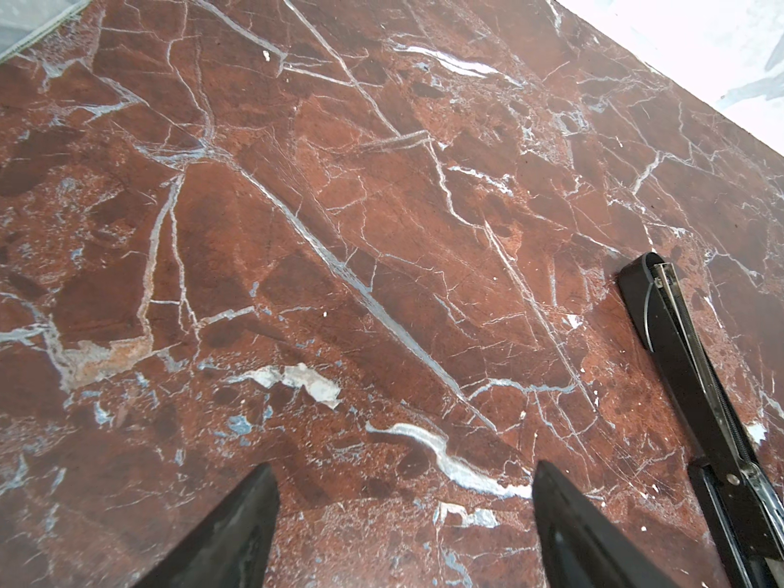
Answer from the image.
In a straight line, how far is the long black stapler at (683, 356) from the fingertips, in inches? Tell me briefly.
The distance from the fingertips to the long black stapler at (683, 356) is 9.1 inches.
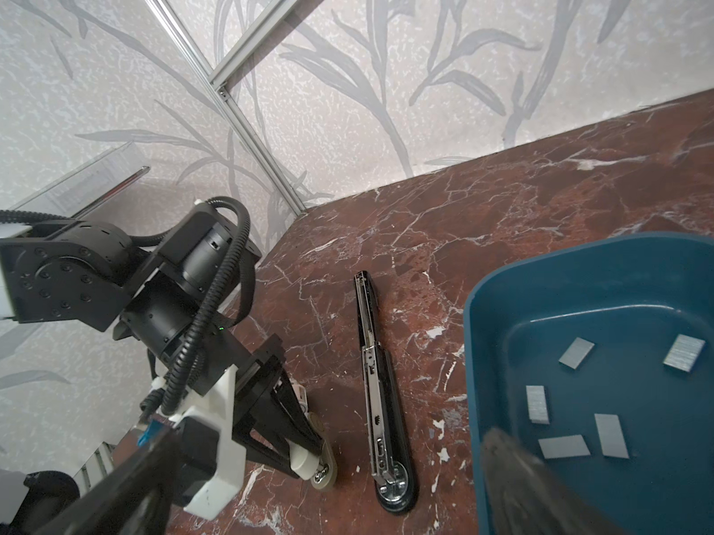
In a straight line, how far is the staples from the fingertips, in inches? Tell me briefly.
The distance from the fingertips to the staples is 8.9 inches.
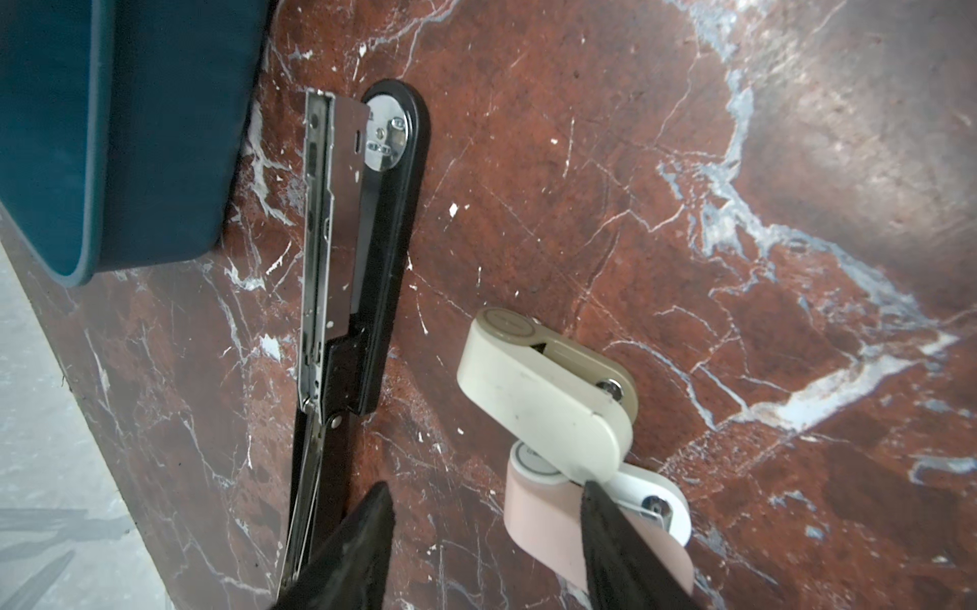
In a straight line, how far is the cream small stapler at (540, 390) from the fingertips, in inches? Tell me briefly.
The distance from the fingertips to the cream small stapler at (540, 390) is 1.3 inches.
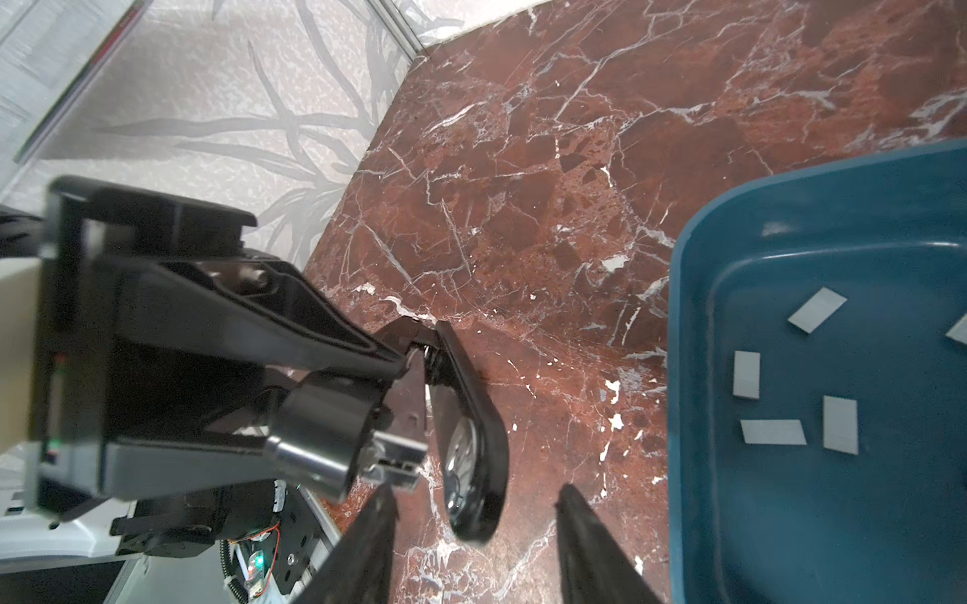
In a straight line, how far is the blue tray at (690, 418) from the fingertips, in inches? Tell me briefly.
The distance from the fingertips to the blue tray at (690, 418) is 6.3 inches.
